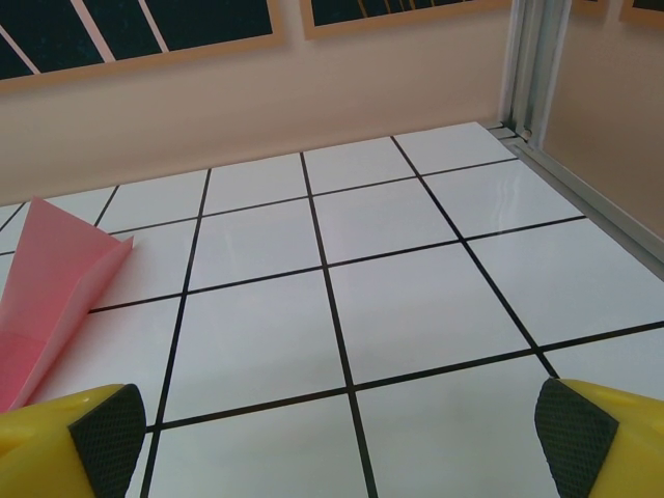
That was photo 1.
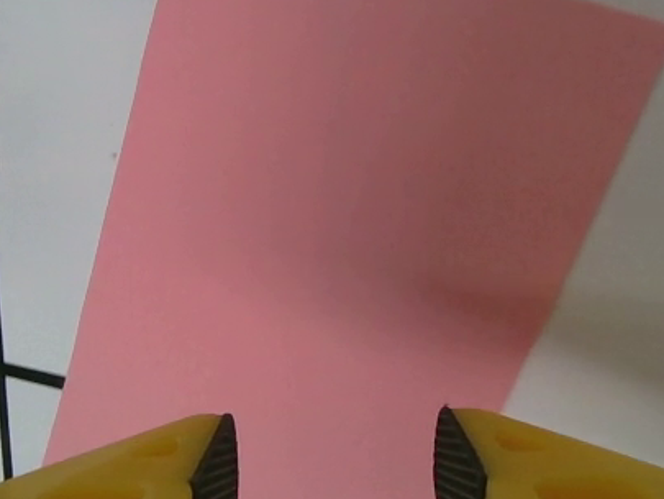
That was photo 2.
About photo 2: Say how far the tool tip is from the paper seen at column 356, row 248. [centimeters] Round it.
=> 4 centimeters, roughly.
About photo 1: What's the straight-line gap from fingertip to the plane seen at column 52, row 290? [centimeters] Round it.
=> I estimate 26 centimeters.
